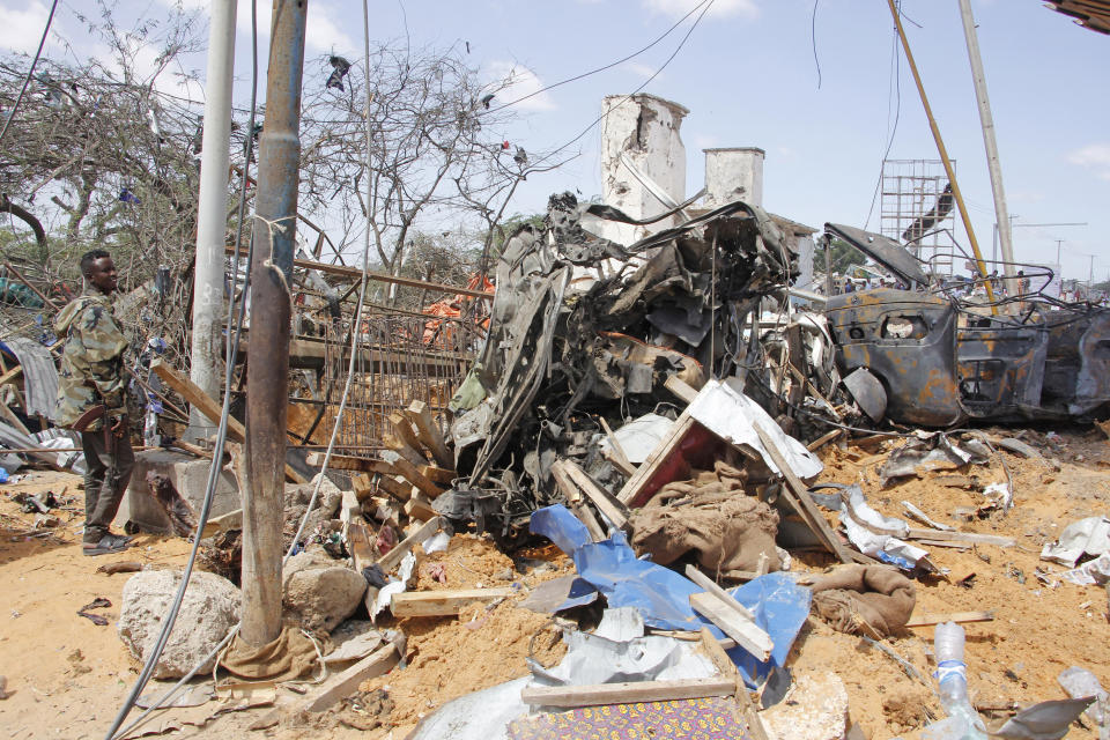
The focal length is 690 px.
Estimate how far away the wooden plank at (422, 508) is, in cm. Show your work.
Edges: (404, 504), (438, 516)
Actual span ~ 27.4 cm
Span in pixels = sqrt((438 - 404)**2 + (516 - 504)**2) = 36 px
Distance = focal length * actual span / span in pixels = 690 * 27.4 / 36 = 525.2 cm
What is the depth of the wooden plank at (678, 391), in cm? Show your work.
Edges: (665, 378), (694, 399)
Actual span ~ 31.3 cm
Span in pixels = sqrt((694 - 665)**2 + (399 - 378)**2) = 36 px
Distance = focal length * actual span / span in pixels = 690 * 31.3 / 36 = 599.9 cm
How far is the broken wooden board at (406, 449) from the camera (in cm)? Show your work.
Edges: (382, 437), (428, 464)
Actual span ~ 42.8 cm
Span in pixels = sqrt((428 - 382)**2 + (464 - 437)**2) = 53 px
Distance = focal length * actual span / span in pixels = 690 * 42.8 / 53 = 557.2 cm
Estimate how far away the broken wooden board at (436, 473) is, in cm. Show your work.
Edges: (417, 467), (455, 478)
Actual span ~ 31.9 cm
Span in pixels = sqrt((455 - 417)**2 + (478 - 467)**2) = 40 px
Distance = focal length * actual span / span in pixels = 690 * 31.9 / 40 = 550.3 cm
